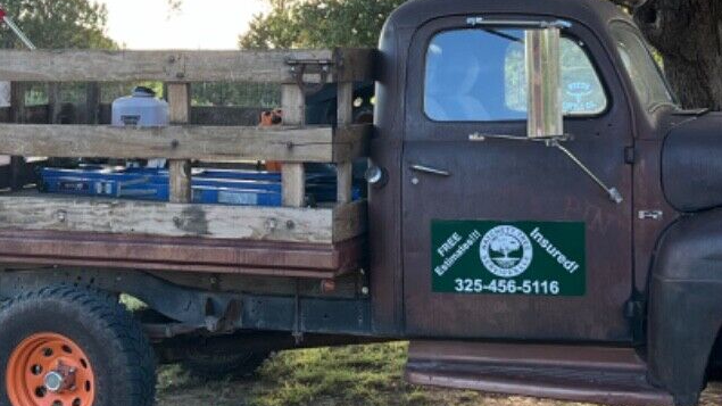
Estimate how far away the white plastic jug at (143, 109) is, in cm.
683.4
